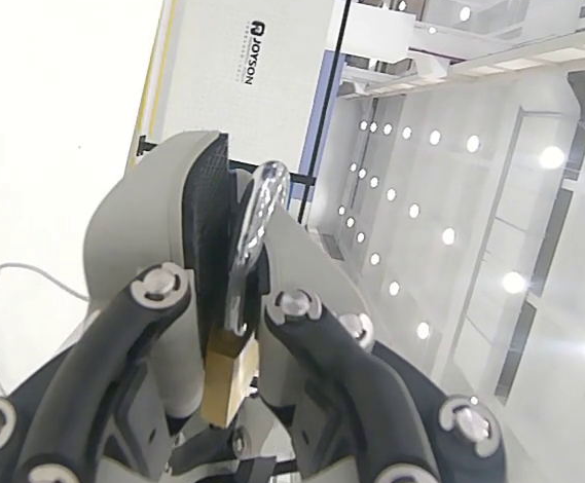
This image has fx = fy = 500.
Operator: camera to the point at (499, 152) distance pls
Answer in metres. Answer in JSON.
Robot: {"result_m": 8.20}
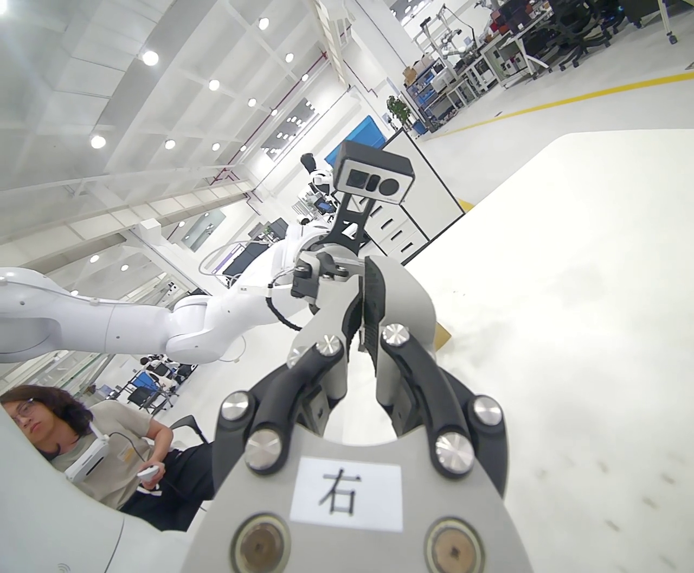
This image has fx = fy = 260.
Operator: camera to the point at (575, 55) distance pls
Answer in metres. Answer in JSON.
Robot: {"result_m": 2.57}
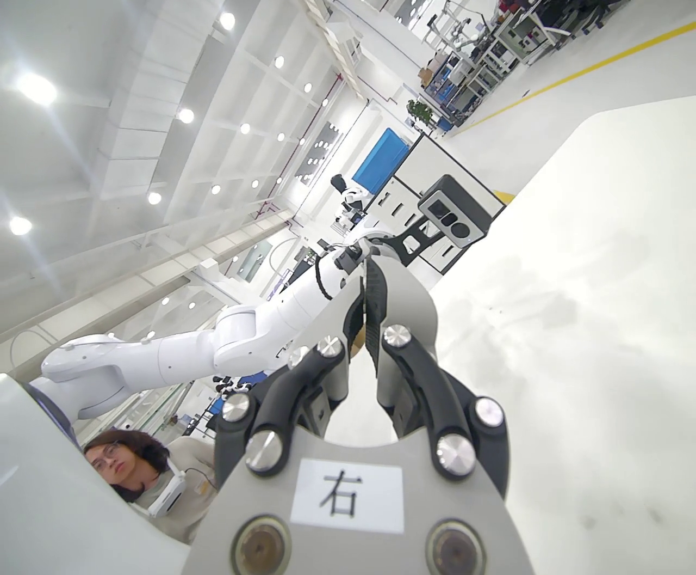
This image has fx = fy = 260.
Operator: camera to the point at (88, 12) distance pls
Answer in metres. Answer in JSON.
Robot: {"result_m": 1.90}
